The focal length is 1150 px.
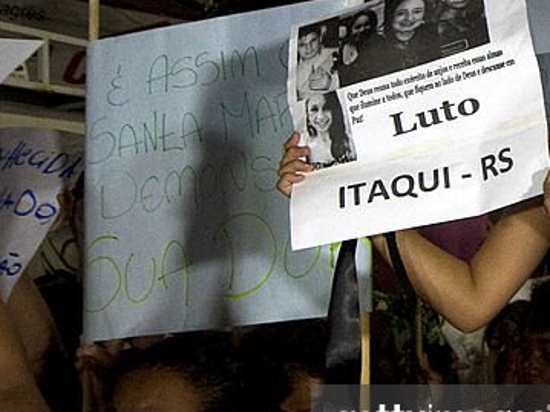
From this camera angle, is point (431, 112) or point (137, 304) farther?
point (137, 304)

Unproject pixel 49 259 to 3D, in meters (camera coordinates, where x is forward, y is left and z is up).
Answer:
(4.84, 0.96, -0.23)

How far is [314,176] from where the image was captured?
1860 mm

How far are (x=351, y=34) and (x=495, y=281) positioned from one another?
455 millimetres

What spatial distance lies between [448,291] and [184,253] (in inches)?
25.3

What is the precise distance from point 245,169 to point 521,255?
670mm

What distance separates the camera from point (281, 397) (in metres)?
2.35

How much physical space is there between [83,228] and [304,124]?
35.0 inches

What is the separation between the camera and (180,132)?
236 cm

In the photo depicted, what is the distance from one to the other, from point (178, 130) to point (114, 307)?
0.38 meters

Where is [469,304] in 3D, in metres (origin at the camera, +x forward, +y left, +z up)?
(1.83, -0.30, -0.15)

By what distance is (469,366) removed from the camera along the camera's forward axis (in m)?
3.38

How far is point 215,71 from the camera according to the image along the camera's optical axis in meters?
2.35

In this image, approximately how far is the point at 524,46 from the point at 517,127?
4.9 inches

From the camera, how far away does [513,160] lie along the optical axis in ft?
5.56

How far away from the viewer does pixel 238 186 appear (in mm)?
2302

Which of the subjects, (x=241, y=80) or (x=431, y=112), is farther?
(x=241, y=80)

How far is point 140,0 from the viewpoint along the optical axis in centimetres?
1397

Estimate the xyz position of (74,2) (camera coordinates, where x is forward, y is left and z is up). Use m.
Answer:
(13.34, 2.33, 2.36)

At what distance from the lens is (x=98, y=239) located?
237 cm
